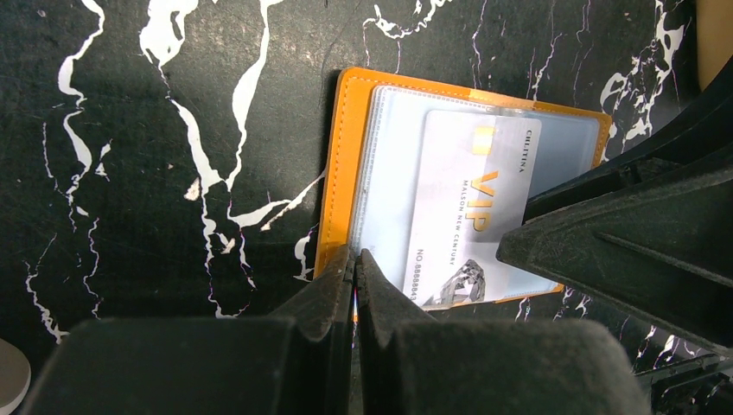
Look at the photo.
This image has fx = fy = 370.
**Question:** Check the photo: how much farther is the pale VIP credit card at pixel 471,208 than the spot at 25,77 in cm? Leave out the unit.
**Answer:** 6.3

**Question:** In this picture, how far from the camera is the spot at 239,143 in cm? Leave out the unit.
**Answer:** 12.7

**Question:** I'd like to know how much farther the spot at 604,55 is than the spot at 554,220 from where the camera is. [cm] Leave out the unit.
**Answer:** 5.1

**Question:** Tell me the distance from the viewpoint to the spot at 474,156. [cm] Leave out the unit.
**Answer:** 15.5

**Question:** Find the distance between the spot at 347,47 and the camera. [cm] Leave out the unit.
**Answer:** 13.3

**Question:** Give me the range from the camera to the spot at 472,153. [cm] Leave out the unit.
**Answer:** 15.5

**Question:** How long would a straight line from the spot at 239,143 to the pale VIP credit card at pixel 471,208 be in cm? Leave out the unit.
**Answer:** 9.9

